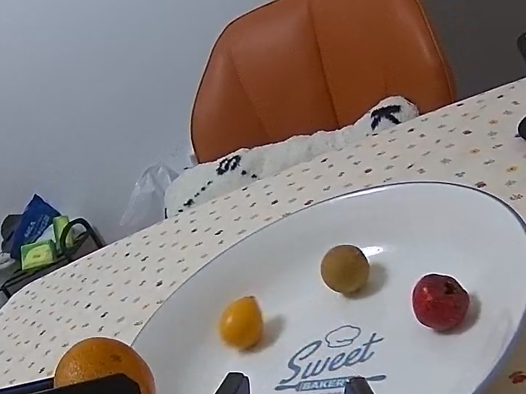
<question>To push the brown fruit located at column 344, row 268 toward the small red fruit located at column 441, row 304, should I put my hand on the right or left side of the brown fruit located at column 344, row 268, as seen from the camera?</question>
<answer>left</answer>
<question>Which would a vertical shutter slit moving right-to-left across the frame expose last, the small red fruit located at column 441, row 304 or the brown fruit located at column 344, row 268?</question>
<answer>the brown fruit</answer>
